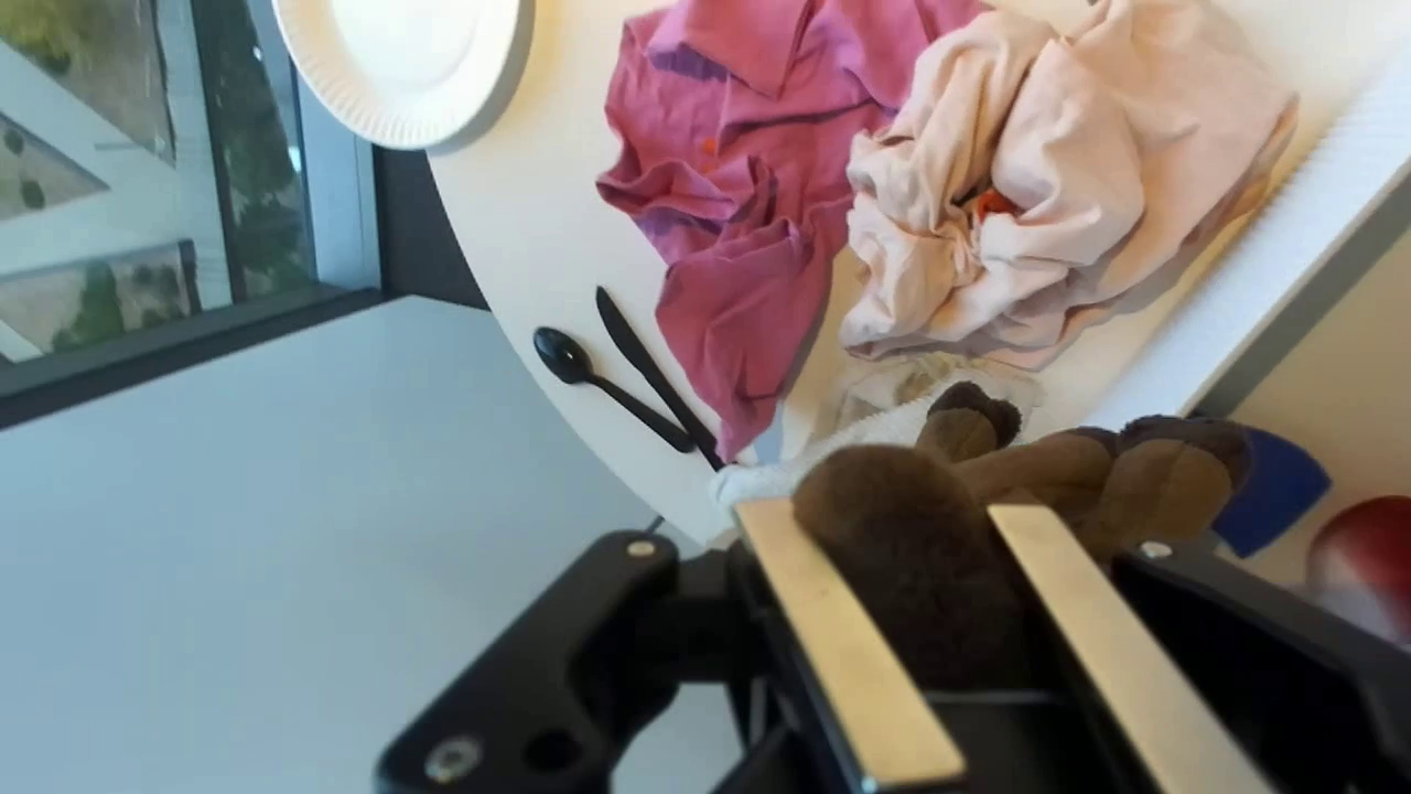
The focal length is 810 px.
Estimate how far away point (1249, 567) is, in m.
0.509
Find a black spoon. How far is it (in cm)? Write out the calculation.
Position in the image: (560, 351)
Edge pixels: (535, 333), (674, 448)
Apparent span = sqrt((674 - 535)^2 + (448 - 333)^2) = 180 px
True span: about 14.3 cm
Distance = focal length * true span / apparent span = 810 * 14.3 / 180 = 64.3 cm
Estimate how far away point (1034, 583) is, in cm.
11.1
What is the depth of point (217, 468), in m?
1.097
